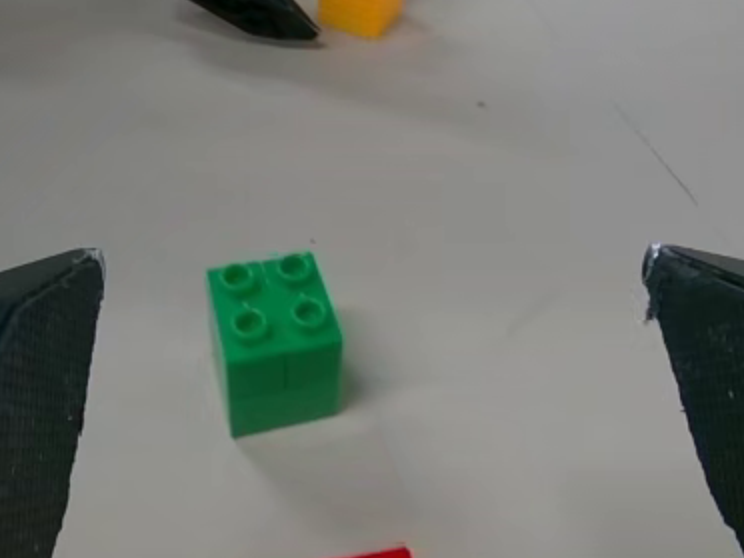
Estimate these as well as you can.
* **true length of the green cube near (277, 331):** 4.6 centimeters
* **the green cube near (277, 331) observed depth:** 21.0 centimeters
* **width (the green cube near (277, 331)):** 3.3 centimeters
